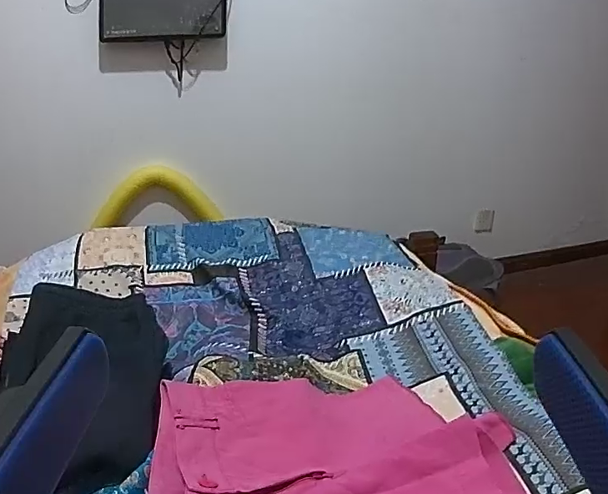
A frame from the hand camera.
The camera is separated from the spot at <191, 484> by 42 centimeters.
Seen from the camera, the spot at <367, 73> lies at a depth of 169 centimeters.
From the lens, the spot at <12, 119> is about 147 centimeters away.
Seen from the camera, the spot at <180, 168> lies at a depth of 167 centimeters.
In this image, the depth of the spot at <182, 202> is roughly 169 centimeters.
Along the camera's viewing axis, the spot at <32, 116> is 148 centimeters out.
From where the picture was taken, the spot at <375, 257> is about 92 centimeters away.
